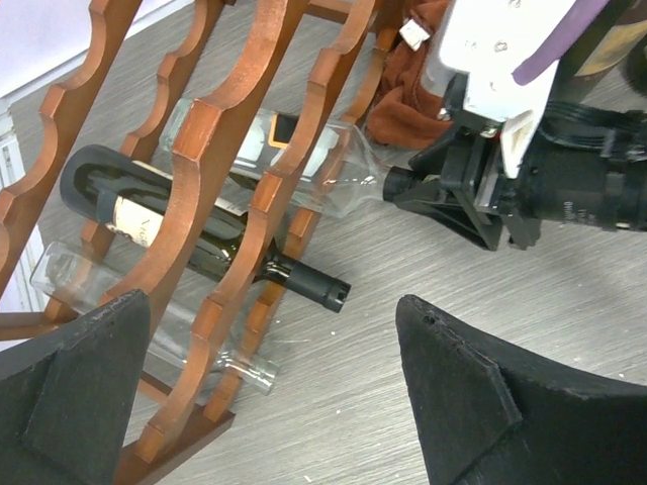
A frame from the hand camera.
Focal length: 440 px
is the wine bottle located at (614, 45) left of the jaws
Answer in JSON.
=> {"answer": false}
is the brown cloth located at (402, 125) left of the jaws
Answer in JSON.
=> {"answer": false}
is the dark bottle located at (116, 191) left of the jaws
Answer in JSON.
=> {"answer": true}
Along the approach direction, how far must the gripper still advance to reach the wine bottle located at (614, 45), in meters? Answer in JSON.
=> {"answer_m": 0.198}
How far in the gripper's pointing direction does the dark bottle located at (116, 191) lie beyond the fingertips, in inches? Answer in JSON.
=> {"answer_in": 8.6}
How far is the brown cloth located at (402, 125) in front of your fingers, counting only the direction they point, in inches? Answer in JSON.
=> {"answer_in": 10.4}
